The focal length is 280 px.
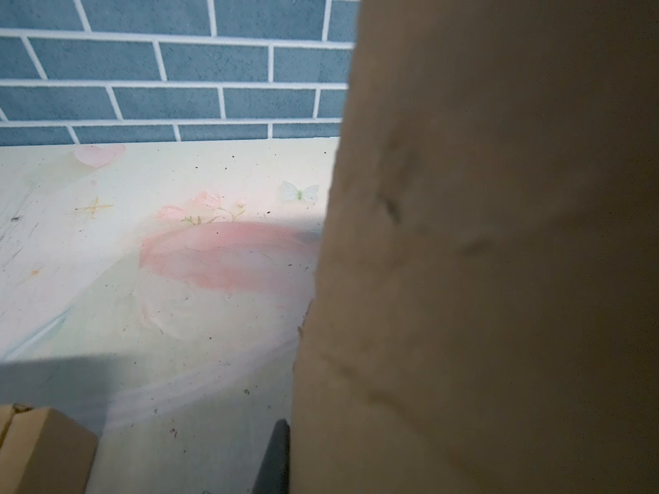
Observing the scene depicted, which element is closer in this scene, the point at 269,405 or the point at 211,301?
the point at 269,405

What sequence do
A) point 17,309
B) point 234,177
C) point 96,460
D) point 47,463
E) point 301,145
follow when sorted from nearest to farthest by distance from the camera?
point 47,463, point 96,460, point 17,309, point 234,177, point 301,145

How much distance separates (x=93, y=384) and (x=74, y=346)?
0.105 feet

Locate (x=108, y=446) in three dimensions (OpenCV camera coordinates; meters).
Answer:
(-0.116, 0.097, 0.124)

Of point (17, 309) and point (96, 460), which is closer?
point (96, 460)

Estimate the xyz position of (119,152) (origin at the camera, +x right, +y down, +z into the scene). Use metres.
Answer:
(-0.244, -0.103, 0.302)

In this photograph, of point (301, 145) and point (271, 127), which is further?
point (271, 127)

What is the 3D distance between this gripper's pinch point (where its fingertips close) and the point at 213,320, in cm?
11.8

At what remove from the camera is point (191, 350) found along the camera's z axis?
167 millimetres

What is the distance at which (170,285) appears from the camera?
0.20 m

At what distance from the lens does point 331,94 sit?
1.300 feet

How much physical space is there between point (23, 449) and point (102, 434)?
5.7cm

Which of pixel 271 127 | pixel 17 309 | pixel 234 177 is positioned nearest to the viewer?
pixel 17 309

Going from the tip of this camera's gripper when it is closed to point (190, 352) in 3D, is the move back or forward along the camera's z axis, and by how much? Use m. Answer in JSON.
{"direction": "forward", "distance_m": 0.077}

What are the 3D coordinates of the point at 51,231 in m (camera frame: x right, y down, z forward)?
(-0.239, -0.013, 0.211)

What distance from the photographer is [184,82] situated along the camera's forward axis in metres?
0.33

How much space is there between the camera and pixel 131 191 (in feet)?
0.85

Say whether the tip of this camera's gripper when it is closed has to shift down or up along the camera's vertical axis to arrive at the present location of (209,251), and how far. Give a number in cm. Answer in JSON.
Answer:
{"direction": "up", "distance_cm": 5.4}

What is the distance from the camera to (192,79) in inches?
13.07

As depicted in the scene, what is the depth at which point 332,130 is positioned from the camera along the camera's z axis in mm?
431

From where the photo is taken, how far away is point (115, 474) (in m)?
0.12

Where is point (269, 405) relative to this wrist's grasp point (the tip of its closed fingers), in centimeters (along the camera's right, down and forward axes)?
(-2.2, 2.9, 6.5)

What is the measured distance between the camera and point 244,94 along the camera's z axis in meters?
0.36

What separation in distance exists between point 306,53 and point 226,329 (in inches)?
12.79

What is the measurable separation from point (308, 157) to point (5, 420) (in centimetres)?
32.6

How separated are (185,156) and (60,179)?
0.406ft

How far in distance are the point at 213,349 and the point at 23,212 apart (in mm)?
227
